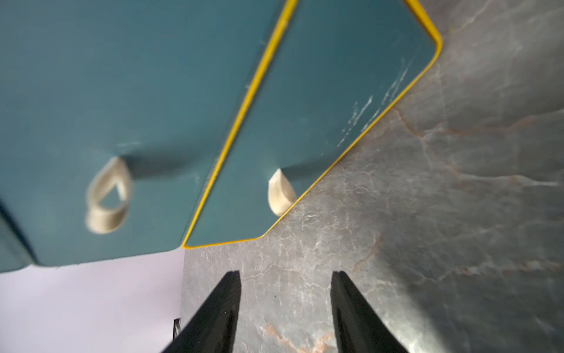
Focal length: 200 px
The drawer at (357, 50) lies ahead of the gripper tips, along the gripper axis, by 0.019 m.
The lateral shift required before the jaws line up with the whitish handle at (104, 219) is 0.061 m left.
To be in line with the drawer at (357, 50), the fingertips should slide 0.026 m right.
For the arm to point straight at the whitish handle at (104, 219), its up/down shift in the gripper's own frame is 0.045 m up.
For pointing at the drawer at (357, 50), the required shift in the wrist image is up.
